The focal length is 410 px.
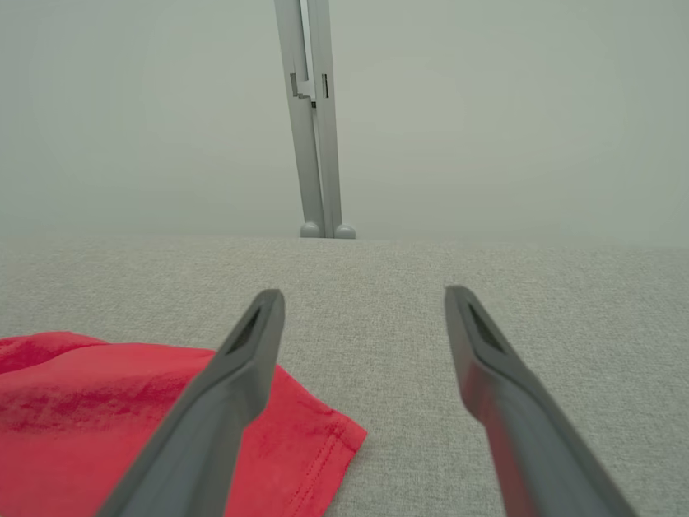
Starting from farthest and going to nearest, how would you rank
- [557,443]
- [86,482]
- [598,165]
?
[598,165]
[86,482]
[557,443]

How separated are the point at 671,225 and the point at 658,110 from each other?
198mm

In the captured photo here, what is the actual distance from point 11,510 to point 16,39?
32.15 inches

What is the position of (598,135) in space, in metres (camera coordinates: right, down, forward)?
(0.384, -0.186, 0.608)

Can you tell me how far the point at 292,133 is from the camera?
70.0cm

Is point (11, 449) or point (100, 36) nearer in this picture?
point (11, 449)

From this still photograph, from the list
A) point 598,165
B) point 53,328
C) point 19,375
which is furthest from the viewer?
point 598,165

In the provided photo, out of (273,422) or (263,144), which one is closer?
(273,422)

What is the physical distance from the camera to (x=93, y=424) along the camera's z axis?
0.701 ft

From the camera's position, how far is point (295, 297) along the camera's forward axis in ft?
1.17

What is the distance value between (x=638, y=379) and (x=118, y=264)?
0.47m

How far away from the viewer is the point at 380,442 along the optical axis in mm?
235

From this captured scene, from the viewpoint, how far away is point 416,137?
0.66 meters

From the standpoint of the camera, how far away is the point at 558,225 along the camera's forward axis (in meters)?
0.69

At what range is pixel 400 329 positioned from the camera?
1.033ft

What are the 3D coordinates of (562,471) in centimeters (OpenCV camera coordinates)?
(3.3, 3.2, 6.0)

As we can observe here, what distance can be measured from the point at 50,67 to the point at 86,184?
217 millimetres

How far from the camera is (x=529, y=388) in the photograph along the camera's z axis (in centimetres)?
7.5

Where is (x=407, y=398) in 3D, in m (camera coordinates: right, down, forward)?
(0.041, 0.090, 0.259)

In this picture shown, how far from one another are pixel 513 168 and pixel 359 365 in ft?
1.66

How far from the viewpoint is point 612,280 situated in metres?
0.37

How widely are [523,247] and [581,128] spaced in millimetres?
307

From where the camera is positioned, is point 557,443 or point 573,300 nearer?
point 557,443
